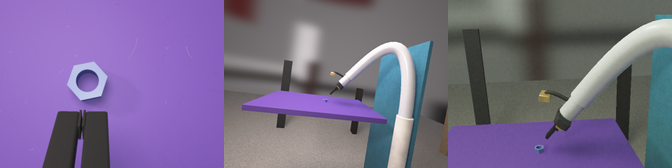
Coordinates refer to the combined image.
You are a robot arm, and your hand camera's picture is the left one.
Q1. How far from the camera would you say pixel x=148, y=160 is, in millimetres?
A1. 190 millimetres.

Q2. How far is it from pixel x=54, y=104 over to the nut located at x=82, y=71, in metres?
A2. 0.043 metres.

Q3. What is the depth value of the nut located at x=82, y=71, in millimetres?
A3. 184 millimetres.

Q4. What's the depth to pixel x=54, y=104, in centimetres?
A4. 19.2 centimetres.

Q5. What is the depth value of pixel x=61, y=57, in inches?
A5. 7.8 inches.

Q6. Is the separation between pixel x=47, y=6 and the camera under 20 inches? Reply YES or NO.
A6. YES.

